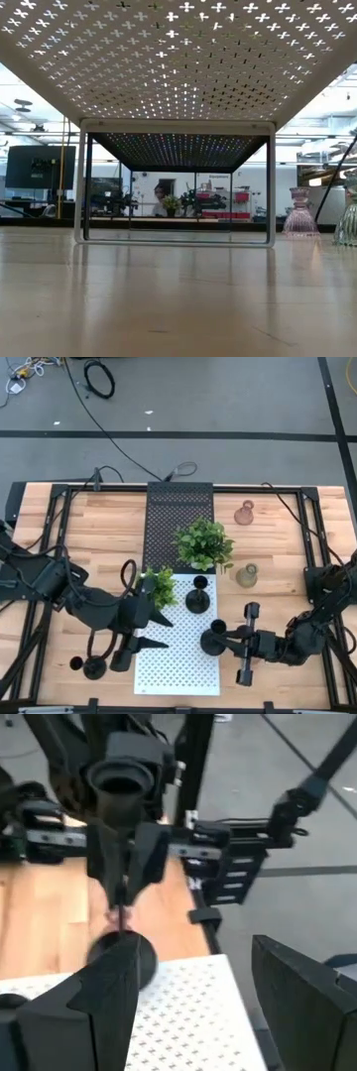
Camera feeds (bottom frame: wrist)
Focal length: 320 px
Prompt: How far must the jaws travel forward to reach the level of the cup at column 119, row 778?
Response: 90 millimetres.

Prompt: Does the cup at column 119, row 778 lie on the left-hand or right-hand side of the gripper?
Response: Left.

